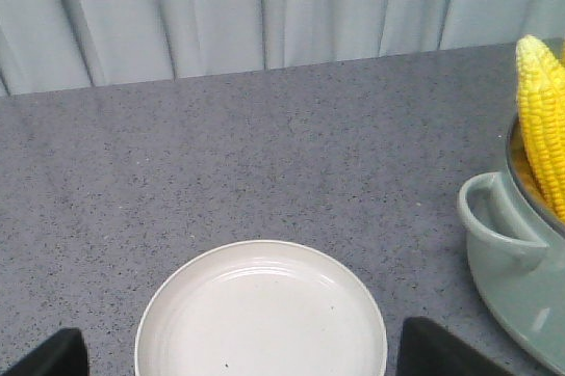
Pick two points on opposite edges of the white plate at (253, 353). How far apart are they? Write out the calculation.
Physical span ≈ 19.0 cm
Edge pixels: (134, 353), (386, 353)
Span in the image = 386 - 134 = 252 px
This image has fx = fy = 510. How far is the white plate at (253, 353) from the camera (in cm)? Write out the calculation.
Distance = focal length · physical span / span in the image = 510 · 19.0 / 252 = 38.5 cm
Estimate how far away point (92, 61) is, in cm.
71.3
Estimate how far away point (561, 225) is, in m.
0.310
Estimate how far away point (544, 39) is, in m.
0.709
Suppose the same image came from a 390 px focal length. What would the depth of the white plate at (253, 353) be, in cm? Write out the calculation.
Distance = focal length · physical span / span in the image = 390 · 19.0 / 252 = 29.4 cm
